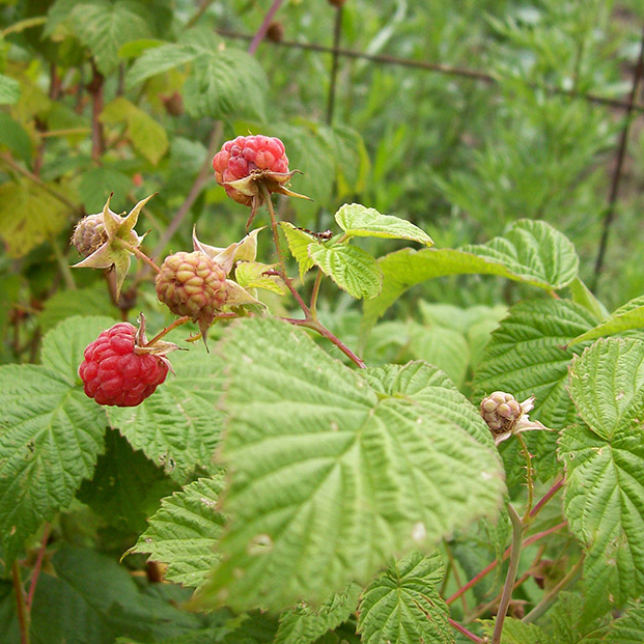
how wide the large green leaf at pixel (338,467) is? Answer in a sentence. The true width of the large green leaf at pixel (338,467) is 4.8 cm.
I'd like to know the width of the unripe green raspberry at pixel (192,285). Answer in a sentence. The unripe green raspberry at pixel (192,285) has a width of 1.5 cm.
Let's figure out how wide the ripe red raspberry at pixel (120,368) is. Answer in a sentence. A gripper closing on the ripe red raspberry at pixel (120,368) needs an opening of about 1.8 cm.
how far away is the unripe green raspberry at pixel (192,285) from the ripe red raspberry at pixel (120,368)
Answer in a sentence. The ripe red raspberry at pixel (120,368) and the unripe green raspberry at pixel (192,285) are 3.3 cm apart.
